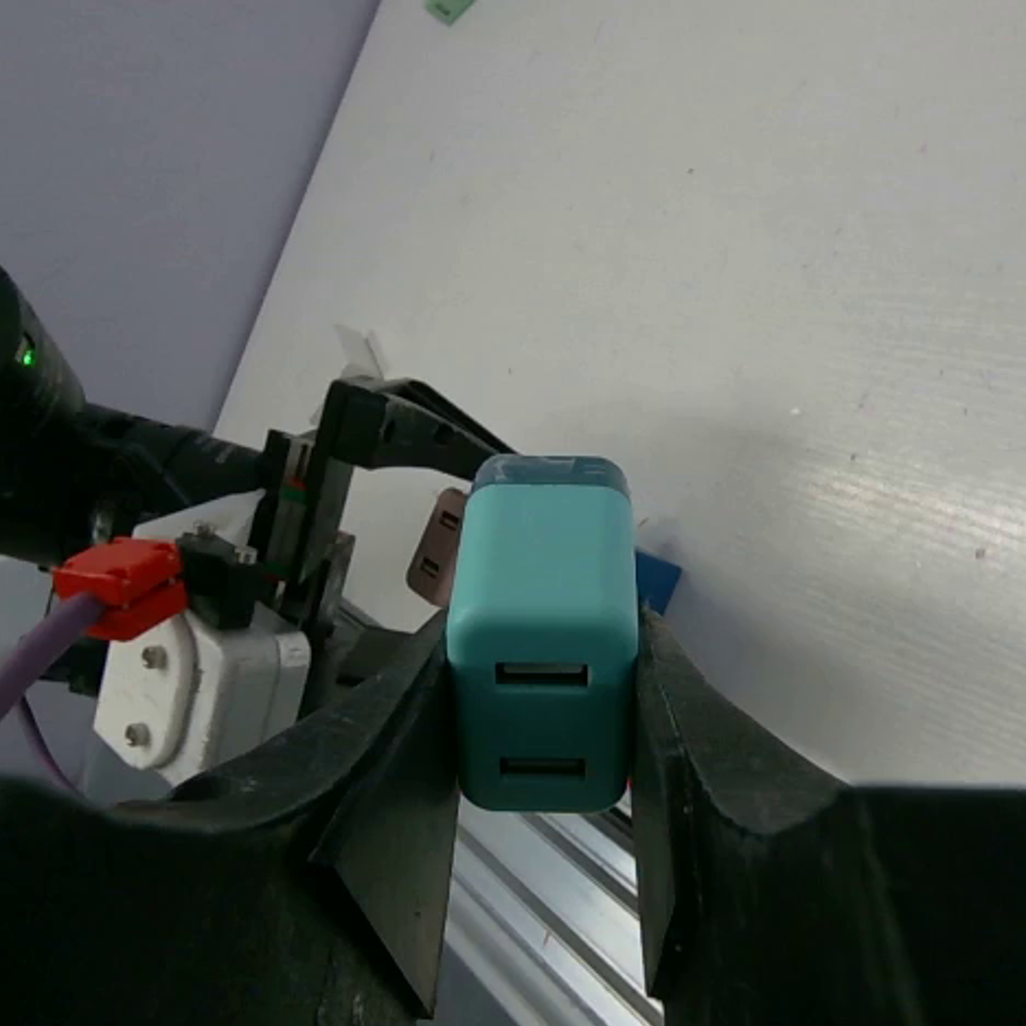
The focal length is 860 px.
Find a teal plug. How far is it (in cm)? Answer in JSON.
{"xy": [542, 636], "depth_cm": 11.4}
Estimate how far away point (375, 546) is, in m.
0.54
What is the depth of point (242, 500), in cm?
25.7
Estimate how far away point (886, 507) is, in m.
0.30
